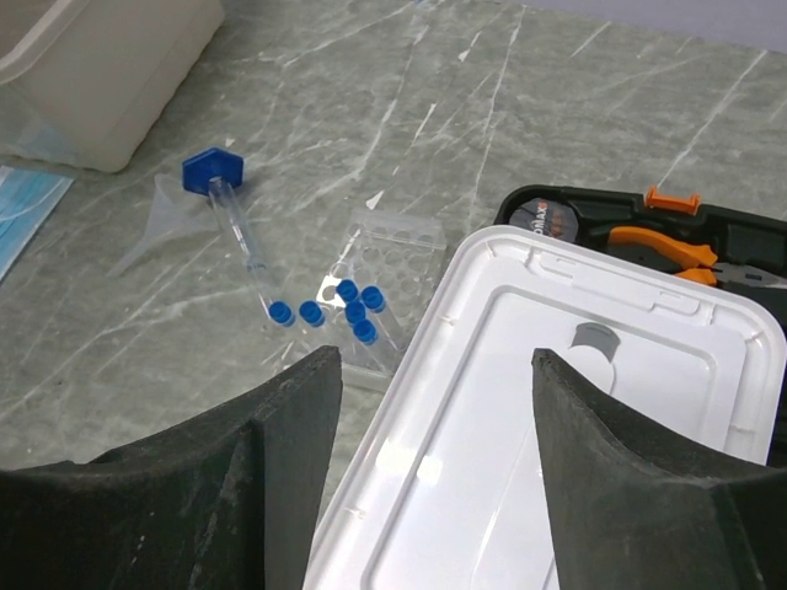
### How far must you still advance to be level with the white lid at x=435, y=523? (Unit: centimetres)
1.7 cm

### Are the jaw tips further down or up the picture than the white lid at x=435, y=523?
up

